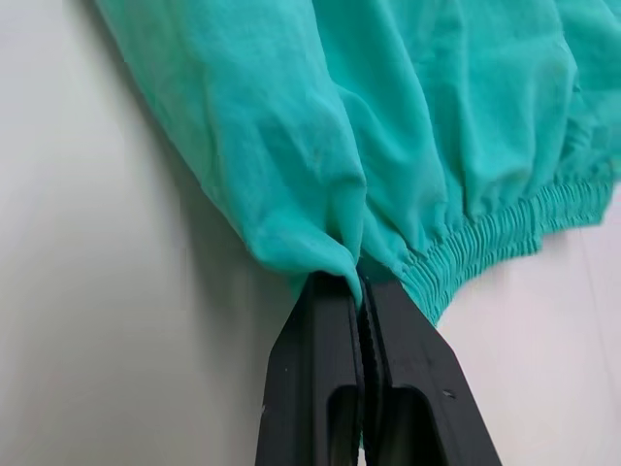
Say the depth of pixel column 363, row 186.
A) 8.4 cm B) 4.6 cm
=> A
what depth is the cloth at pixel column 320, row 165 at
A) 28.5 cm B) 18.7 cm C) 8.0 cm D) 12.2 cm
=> C
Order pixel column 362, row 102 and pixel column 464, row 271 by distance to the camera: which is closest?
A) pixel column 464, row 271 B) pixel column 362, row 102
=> B
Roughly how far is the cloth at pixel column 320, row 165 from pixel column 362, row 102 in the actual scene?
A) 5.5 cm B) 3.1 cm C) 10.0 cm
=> B
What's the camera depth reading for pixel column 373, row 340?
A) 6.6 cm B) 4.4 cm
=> A
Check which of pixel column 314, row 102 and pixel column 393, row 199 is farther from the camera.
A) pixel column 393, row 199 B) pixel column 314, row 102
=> A
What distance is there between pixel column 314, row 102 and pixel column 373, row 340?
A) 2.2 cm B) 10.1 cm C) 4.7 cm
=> C
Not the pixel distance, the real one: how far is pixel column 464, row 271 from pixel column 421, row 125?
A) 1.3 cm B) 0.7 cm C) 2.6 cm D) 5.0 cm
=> D
